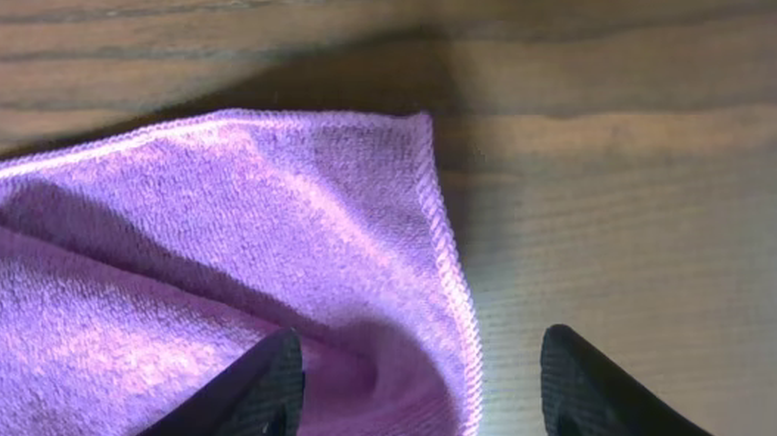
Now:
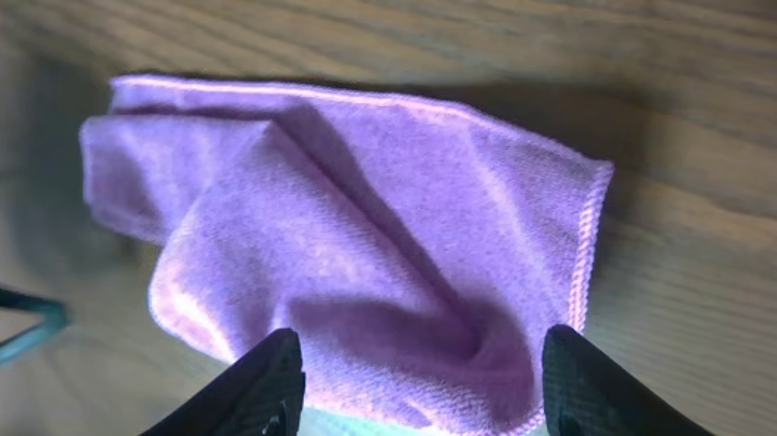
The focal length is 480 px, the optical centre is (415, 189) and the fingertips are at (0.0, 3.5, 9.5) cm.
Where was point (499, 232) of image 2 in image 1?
[343, 239]
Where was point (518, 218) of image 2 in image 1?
[351, 220]
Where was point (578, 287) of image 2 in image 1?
[448, 274]
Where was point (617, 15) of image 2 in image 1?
out of view
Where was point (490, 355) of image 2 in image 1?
[390, 380]
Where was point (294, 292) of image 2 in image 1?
[126, 422]
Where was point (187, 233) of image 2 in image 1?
out of view
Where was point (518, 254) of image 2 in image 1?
[372, 256]
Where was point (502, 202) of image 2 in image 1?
[327, 207]
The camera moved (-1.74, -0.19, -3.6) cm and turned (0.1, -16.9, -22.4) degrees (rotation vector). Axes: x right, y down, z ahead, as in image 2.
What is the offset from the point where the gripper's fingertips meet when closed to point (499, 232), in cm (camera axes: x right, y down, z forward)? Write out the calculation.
Match in image 1: (343, 239)
Lens distortion: small
Without the rotation = (343, 239) rotated by (-0.1, 16.9, 22.4) degrees = (468, 236)
Shift in x = 468 - 499 = -31 px
Pixels from centre = 468 - 415 = 53 px
Depth = (focal length × move right - pixels from centre × move ahead) / shift = (480 × (-1.74) - 53 × (-3.6)) / (-31) = (-835.2 - (-190.8)) / (-31) = -644.4 / (-31) = 20.8 cm
Right of the camera = (x - centre x) × depth / focal length = (499 - 415) × 20.8 / 480 = 3.6 cm
Down from the camera = (y - centre y) × depth / focal length = (232 - 189) × 20.8 / 480 = 1.9 cm
Offset = (right, down, depth) - fingertips = (3.6, 1.9, 20.8) - (0.0, 3.5, 9.5) = (3.6, -1.6, 11.3) cm
Would closing now pinch that exact spot? no
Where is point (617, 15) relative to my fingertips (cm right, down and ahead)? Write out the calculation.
Match in image 1: out of view, so can't triangulate
Depth ≈ 18.2 cm
Right of the camera = (x - centre x) × depth / focal length = (617 - 415) × 18.2 / 480 = 7.7 cm
Down from the camera = (y - centre y) × depth / focal length = (15 - 189) × 18.2 / 480 = -6.6 cm
Offset = (right, down, depth) - fingertips = (7.7, -6.6, 18.2) - (0.0, 3.5, 9.5) = (7.7, -10.1, 8.7) cm
Would closing now pinch that exact spot? no
